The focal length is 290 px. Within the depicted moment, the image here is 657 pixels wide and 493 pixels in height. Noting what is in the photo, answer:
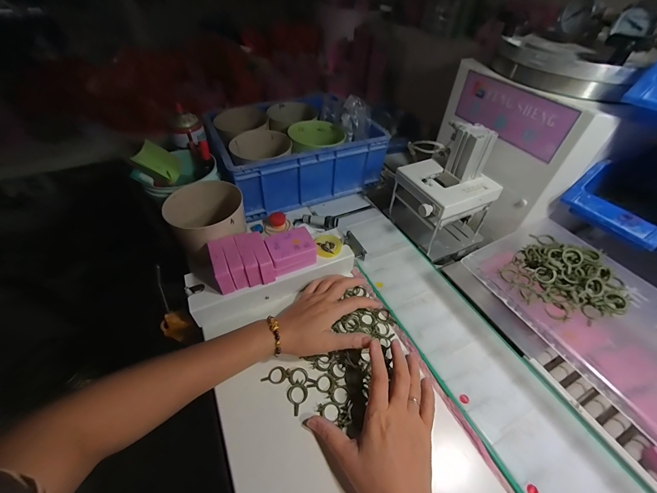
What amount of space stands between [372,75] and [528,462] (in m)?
1.124

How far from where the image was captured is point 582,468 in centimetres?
30.5

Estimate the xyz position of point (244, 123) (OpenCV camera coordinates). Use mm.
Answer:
(-191, -280, 651)

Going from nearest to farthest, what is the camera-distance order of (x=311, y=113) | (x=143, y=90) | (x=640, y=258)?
1. (x=640, y=258)
2. (x=311, y=113)
3. (x=143, y=90)

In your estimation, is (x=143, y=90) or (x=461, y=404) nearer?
(x=461, y=404)

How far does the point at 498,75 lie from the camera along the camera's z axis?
458 mm

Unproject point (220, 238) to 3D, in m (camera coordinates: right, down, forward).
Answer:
(-0.159, -0.012, 0.422)

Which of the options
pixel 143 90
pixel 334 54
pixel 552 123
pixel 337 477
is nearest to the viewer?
pixel 337 477

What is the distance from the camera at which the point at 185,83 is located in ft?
2.988

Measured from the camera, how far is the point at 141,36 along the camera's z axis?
830mm

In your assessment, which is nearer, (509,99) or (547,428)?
(547,428)

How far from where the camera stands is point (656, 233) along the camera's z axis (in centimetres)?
35.5

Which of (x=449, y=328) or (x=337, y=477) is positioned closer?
(x=337, y=477)

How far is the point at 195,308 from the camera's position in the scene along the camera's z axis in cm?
39.0

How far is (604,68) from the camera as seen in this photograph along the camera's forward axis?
36.9 cm

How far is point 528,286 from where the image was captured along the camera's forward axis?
1.146 ft

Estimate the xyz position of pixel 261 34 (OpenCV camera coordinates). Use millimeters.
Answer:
(-323, -1019, 1375)

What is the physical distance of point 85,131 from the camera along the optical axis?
711mm

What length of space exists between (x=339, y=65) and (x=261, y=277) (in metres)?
1.135

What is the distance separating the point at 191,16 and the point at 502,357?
4.594 feet

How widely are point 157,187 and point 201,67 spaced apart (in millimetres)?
815

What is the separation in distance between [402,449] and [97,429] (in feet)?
0.930

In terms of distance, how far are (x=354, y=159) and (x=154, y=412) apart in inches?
20.02
